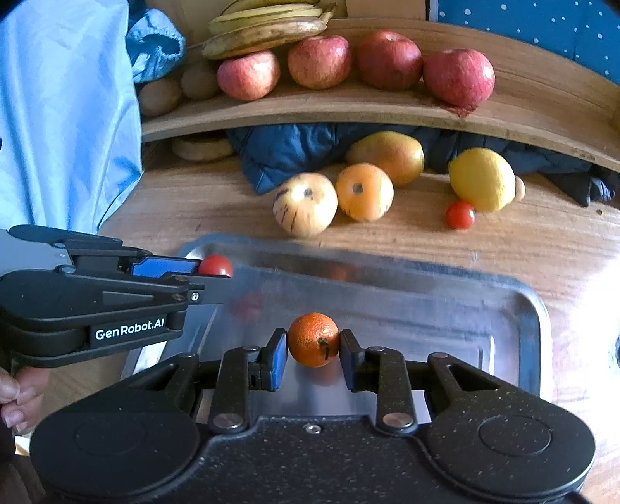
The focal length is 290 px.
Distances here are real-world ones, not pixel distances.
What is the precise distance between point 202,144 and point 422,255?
0.882ft

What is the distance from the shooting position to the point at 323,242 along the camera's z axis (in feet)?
0.770

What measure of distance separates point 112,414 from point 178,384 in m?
0.022

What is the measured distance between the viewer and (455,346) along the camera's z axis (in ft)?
0.564

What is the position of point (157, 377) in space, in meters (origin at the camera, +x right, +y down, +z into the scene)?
(-0.047, 0.033, 0.072)

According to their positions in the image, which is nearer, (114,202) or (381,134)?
(381,134)

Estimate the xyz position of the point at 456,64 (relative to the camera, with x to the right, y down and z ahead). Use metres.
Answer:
(0.119, -0.170, 0.177)

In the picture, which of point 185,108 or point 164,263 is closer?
point 164,263

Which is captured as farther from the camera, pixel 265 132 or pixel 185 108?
pixel 185 108

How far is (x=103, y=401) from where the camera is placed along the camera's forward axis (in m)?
0.052

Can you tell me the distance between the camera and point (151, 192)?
12.29 inches

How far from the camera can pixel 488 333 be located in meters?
0.172

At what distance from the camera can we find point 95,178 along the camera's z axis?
245 millimetres

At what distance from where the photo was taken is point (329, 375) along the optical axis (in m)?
0.175

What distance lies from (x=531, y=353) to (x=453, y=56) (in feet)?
0.795

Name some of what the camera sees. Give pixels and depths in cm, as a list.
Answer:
- tabletop (186, 206): 28.4 cm
- bare metal tray (535, 322): 15.7 cm

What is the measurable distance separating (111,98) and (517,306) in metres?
0.434

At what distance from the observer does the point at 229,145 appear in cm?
30.6
